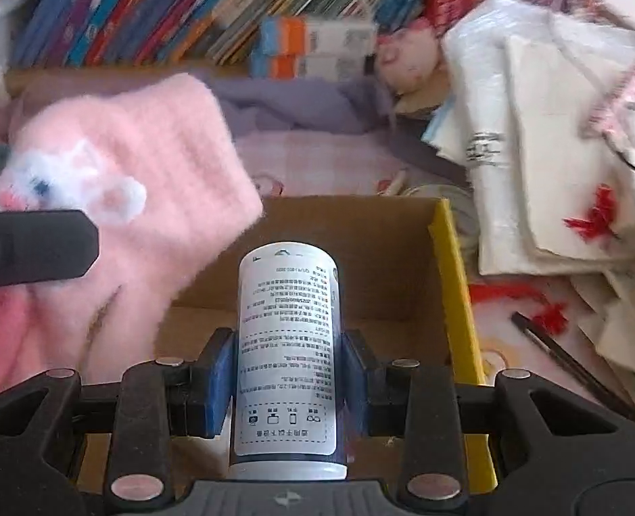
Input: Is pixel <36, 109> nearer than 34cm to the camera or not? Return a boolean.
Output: False
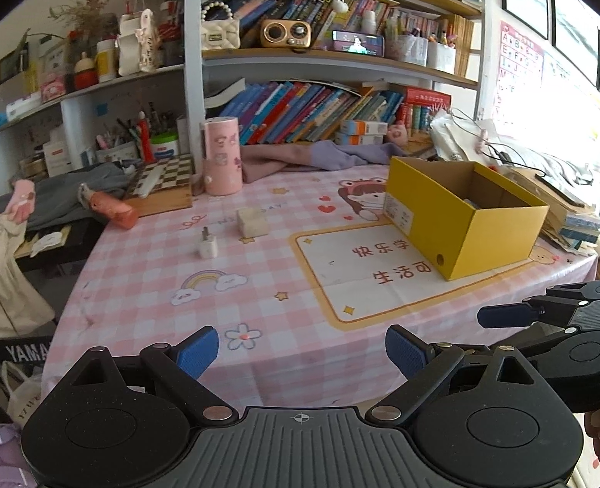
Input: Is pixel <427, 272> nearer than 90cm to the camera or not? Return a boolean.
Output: True
